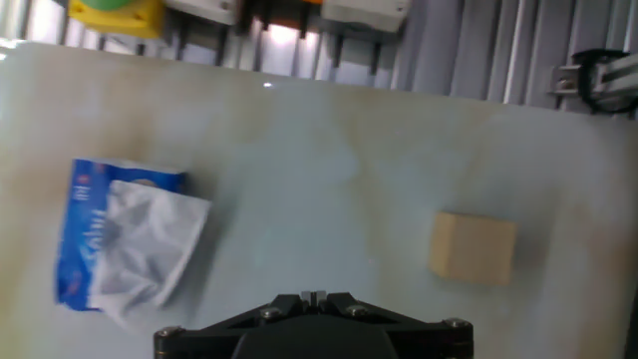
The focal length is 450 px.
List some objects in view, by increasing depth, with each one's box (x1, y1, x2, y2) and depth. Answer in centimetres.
blue tissue packet: [56, 159, 185, 311], 40.7 cm
wooden block: [429, 212, 516, 285], 41.2 cm

